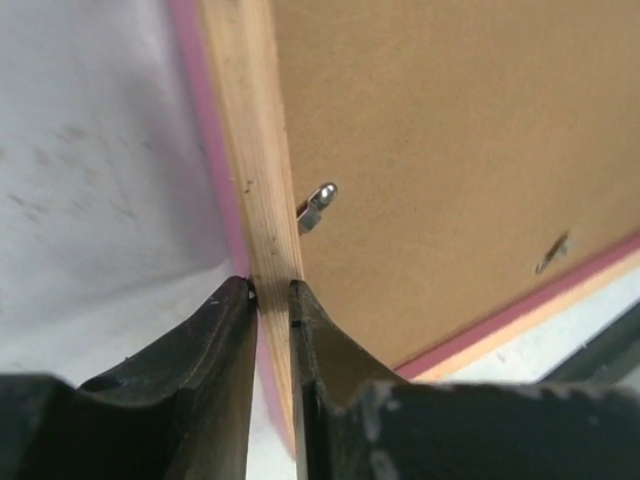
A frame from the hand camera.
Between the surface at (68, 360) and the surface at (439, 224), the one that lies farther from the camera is the surface at (439, 224).
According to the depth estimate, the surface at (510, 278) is 26 cm from the camera.
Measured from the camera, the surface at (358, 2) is 13 cm away.
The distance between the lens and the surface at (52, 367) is 14 cm.
